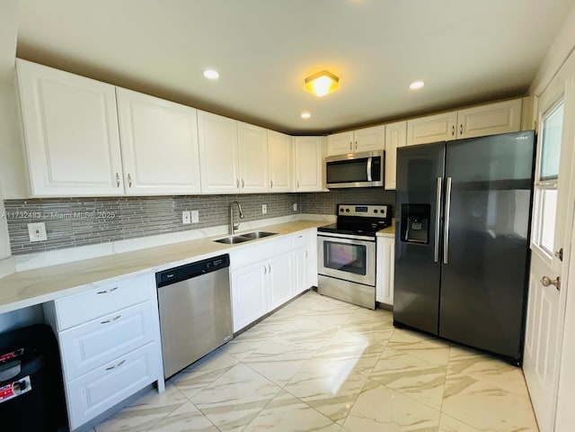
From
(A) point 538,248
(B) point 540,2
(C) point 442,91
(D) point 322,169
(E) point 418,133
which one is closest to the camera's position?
(B) point 540,2

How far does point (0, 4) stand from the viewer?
898mm

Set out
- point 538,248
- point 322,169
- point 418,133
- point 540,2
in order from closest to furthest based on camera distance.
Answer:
1. point 540,2
2. point 538,248
3. point 418,133
4. point 322,169

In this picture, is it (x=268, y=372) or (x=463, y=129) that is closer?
(x=268, y=372)

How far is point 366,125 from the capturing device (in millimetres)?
3168

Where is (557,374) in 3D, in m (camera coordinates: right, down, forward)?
(1.32, 0.78, 1.19)

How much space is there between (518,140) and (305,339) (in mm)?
2317

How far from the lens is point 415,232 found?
2.25 metres

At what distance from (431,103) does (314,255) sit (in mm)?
2125

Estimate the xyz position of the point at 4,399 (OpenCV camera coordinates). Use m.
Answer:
(-1.33, 0.86, 1.15)

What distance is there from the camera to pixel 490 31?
1338 mm

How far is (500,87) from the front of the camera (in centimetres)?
209

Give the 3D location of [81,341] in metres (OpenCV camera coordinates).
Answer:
(-1.13, 0.69, 1.34)

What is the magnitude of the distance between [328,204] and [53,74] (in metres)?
3.13

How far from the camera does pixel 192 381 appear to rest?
5.93 ft

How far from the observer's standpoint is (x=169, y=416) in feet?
4.98

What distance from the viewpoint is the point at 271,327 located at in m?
2.52

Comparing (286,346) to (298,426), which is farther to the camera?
(286,346)

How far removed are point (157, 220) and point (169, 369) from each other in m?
1.20

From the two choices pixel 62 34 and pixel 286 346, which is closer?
pixel 62 34

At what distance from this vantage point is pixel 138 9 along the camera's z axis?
1.14 meters

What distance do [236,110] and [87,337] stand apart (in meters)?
2.22

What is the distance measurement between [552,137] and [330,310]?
7.75 feet
